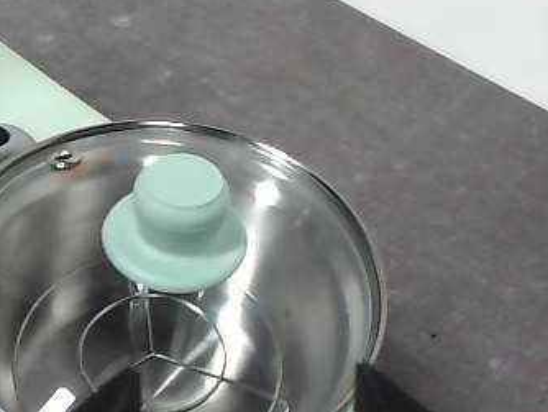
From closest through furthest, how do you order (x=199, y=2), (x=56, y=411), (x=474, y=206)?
(x=56, y=411) → (x=474, y=206) → (x=199, y=2)

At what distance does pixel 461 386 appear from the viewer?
428 mm

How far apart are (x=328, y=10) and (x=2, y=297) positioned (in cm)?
51.1

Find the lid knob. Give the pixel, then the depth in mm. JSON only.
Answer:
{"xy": [176, 222], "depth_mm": 231}

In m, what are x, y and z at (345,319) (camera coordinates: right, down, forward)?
(0.027, 0.043, 0.281)

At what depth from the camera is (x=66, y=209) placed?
0.303 metres

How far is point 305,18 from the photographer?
27.44 inches

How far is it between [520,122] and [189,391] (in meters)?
0.440

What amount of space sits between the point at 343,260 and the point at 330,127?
0.303 metres

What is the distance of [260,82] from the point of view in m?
0.607

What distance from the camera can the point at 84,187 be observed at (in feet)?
0.998

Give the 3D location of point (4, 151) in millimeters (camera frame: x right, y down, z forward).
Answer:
(-117, -23, 317)

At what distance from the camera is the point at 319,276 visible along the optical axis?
0.299 meters

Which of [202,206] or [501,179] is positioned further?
[501,179]

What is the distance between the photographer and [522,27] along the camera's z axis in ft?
2.108

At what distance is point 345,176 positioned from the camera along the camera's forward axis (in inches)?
21.35

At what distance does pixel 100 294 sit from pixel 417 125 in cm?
36.6

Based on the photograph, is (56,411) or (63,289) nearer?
(56,411)
